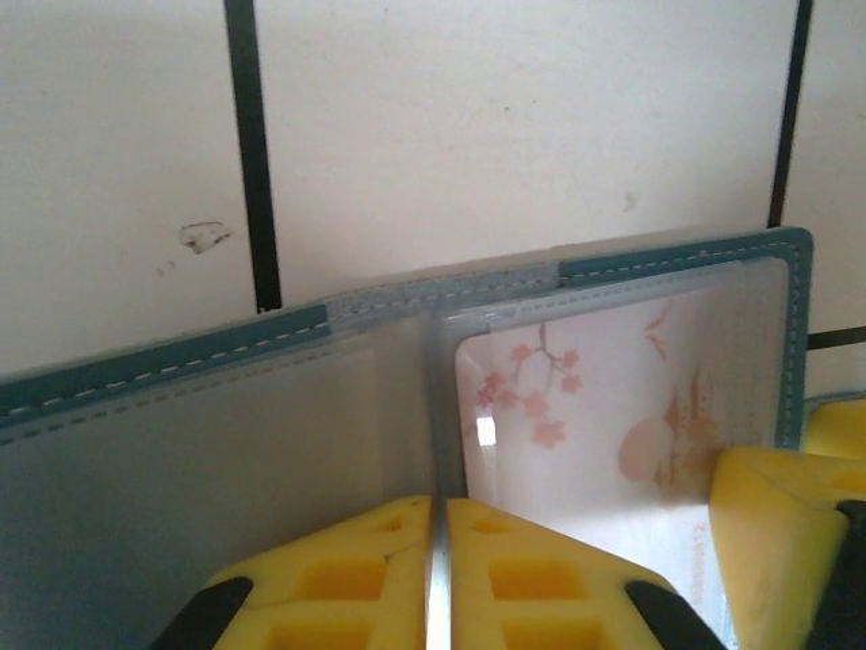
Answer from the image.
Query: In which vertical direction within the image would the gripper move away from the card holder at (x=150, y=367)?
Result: down
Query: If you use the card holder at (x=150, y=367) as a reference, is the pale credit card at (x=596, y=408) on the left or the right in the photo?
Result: right
